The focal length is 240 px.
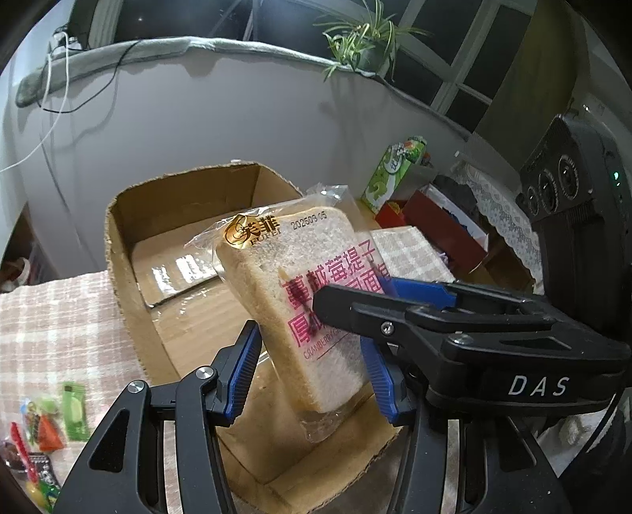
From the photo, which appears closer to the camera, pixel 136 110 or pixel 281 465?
pixel 281 465

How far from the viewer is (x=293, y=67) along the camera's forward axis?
15.78 inches

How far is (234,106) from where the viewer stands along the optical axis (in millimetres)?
423

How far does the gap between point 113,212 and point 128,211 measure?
22mm

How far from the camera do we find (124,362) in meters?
0.128

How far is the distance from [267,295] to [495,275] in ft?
5.094

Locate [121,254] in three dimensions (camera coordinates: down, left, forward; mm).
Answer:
(-7, 145, 143)

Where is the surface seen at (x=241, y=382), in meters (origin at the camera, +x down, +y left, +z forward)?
(0.045, 0.026, 0.081)

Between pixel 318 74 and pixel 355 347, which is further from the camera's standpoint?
pixel 318 74

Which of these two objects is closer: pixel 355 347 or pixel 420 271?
pixel 355 347

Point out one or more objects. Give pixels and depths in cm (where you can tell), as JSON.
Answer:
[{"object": "table", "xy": [59, 316]}, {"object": "wrapped bread slice", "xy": [304, 300], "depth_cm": 11.8}, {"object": "spider plant", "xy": [362, 38]}, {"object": "cardboard box", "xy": [130, 316], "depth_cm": 10.8}]

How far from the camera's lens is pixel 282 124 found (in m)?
0.511

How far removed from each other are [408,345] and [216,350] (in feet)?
0.461

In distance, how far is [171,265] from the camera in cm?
18.9

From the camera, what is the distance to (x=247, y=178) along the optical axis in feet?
0.783

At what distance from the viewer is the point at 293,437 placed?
135mm

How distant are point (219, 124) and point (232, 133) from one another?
0.042 meters

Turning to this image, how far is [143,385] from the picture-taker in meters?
0.063
